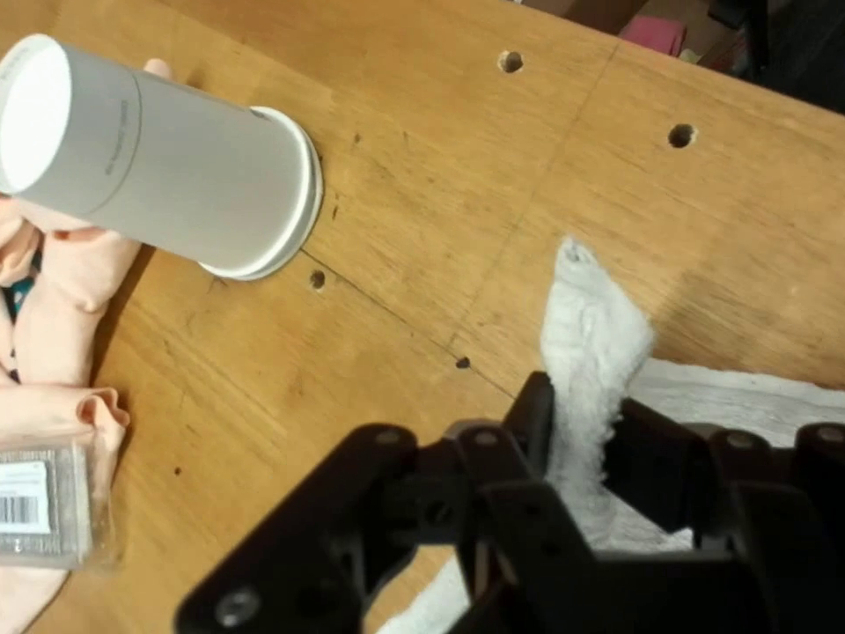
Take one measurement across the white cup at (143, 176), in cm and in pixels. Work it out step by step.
Actual size: about 6.9 cm
Endpoints: (124, 234), (174, 84)
Apparent size = sqrt((174 - 124)^2 + (234 - 84)^2) = 158 px
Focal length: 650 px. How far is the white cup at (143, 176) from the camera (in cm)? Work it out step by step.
Distance = focal length * actual size / apparent size = 650 * 6.9 / 158 = 28.4 cm
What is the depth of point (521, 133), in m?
0.277
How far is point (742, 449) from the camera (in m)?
0.120
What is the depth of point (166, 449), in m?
0.366
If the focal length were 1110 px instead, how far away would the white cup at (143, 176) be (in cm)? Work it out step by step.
Distance = focal length * actual size / apparent size = 1110 * 6.9 / 158 = 48.5 cm
